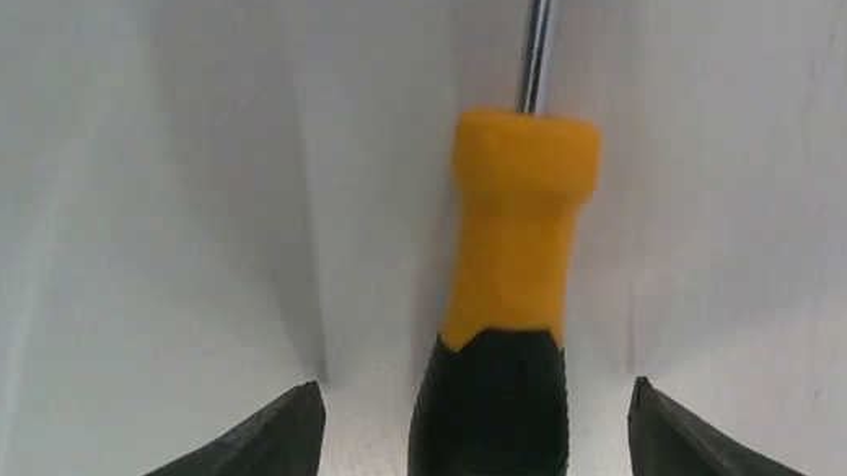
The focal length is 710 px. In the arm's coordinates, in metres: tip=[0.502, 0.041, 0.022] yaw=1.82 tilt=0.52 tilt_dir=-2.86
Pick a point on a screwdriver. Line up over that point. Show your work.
Screwdriver: at (495, 387)
Spot straight below the gripper: (474, 401)
Error right in the image ≈ 0.004 m
Error up in the image ≈ 0.012 m
Image right, in the arm's axes = (cos(yaw), sin(yaw)) = (cos(1.82), sin(1.82)) = (-0.247, 0.969)
Image up, in the arm's axes = (-sin(yaw), cos(yaw)) = (-0.969, -0.247)
Move = error right × image right + error up × image up = 0.004 × (-0.247, 0.969) + 0.012 × (-0.969, -0.247) = (-0.013, 0.001) m
Target = tip + move = (0.502, 0.041) + (-0.013, 0.001) = (0.489, 0.042) m
Distance to move = √((-0.013)² + 0.001²) = 0.013 m
Lined up before moving (within 0.02 m)? 0.013 < 0.02, so yes
